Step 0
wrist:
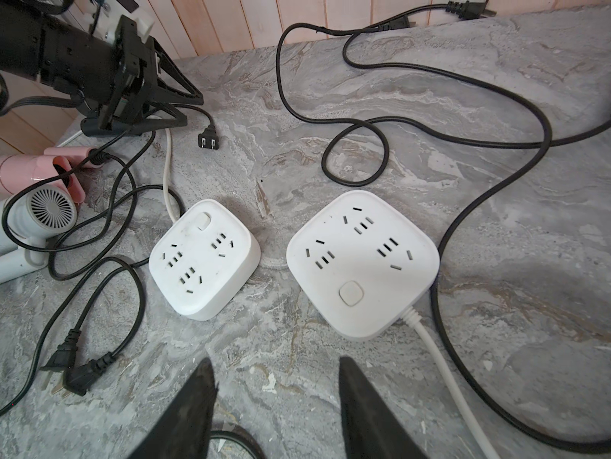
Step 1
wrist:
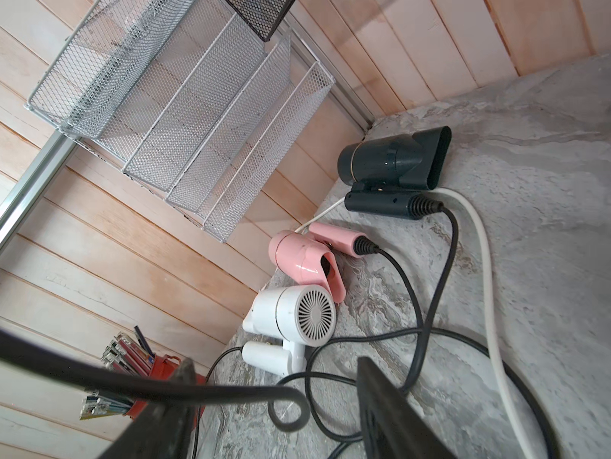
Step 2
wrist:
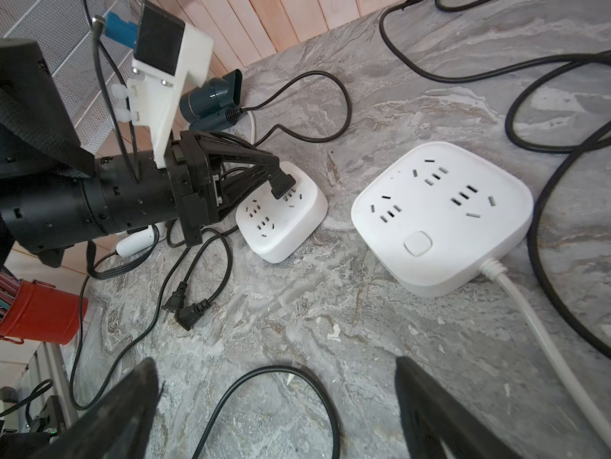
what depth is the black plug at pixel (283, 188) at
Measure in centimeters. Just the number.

27.0

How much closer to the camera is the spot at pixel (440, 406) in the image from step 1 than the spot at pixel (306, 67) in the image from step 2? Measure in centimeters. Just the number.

24.2

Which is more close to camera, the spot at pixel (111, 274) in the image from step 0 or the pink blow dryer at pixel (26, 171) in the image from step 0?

spot at pixel (111, 274) in the image from step 0

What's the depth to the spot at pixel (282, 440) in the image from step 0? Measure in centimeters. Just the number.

19.3

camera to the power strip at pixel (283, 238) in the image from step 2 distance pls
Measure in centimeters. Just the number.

26.2

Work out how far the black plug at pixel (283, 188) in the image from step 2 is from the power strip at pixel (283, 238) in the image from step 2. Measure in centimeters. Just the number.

4.9

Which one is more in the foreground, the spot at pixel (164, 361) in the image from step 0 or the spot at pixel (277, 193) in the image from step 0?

spot at pixel (164, 361) in the image from step 0

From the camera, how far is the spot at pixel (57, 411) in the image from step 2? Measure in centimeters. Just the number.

36.6

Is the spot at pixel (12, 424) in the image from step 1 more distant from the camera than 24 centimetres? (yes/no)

Yes

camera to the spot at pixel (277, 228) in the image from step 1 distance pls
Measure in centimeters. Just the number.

57.3

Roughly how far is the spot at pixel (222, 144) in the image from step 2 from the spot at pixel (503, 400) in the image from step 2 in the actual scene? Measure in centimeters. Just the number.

25.0

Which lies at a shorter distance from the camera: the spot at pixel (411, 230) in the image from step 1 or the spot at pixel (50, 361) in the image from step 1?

spot at pixel (50, 361) in the image from step 1

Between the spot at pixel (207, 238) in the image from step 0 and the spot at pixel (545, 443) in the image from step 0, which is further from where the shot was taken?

spot at pixel (207, 238) in the image from step 0

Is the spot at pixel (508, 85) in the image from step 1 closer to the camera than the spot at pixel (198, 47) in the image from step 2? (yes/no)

No

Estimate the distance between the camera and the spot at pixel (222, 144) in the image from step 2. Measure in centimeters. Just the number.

21.2

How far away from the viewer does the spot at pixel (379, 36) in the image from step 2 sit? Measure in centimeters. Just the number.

38.4

